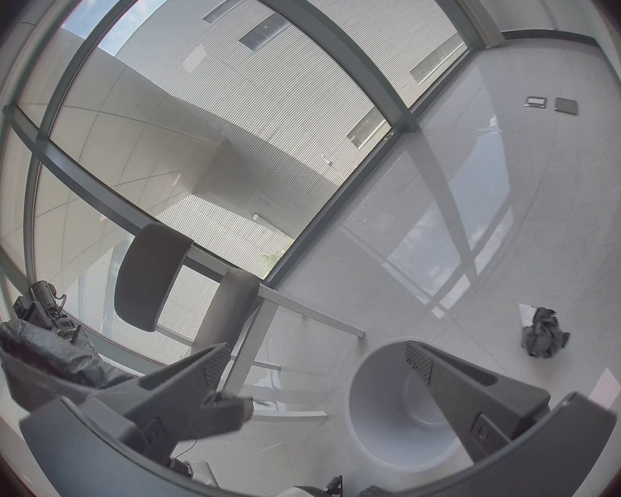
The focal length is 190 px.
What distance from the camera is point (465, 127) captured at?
0.641m

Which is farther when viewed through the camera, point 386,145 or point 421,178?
point 386,145

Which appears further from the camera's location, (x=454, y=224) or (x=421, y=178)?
(x=421, y=178)

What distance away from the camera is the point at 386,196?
0.855m

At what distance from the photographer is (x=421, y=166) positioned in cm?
76.7

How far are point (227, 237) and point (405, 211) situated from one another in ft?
3.238

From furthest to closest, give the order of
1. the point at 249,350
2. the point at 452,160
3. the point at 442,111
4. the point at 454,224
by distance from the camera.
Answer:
the point at 442,111, the point at 452,160, the point at 454,224, the point at 249,350

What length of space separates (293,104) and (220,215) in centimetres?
75.6

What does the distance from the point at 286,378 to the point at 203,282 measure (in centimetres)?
76.0

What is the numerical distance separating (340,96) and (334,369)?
1380mm

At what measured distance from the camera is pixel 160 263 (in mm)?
556

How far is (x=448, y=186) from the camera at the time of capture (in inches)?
23.84

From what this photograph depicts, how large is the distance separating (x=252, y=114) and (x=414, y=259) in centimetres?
105.0

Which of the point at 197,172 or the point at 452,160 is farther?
the point at 197,172

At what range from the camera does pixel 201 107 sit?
2.484 ft

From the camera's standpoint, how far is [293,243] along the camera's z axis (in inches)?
47.38

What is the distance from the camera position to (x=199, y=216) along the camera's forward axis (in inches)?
39.01

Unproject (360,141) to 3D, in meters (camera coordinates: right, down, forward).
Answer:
(0.311, -0.675, 1.056)

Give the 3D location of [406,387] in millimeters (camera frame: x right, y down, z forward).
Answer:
(251, 366, 378)

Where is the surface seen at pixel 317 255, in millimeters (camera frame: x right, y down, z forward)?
(40, 38, 1047)

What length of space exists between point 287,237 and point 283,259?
5.61 inches

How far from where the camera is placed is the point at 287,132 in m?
0.937

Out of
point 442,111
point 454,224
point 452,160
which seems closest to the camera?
point 454,224
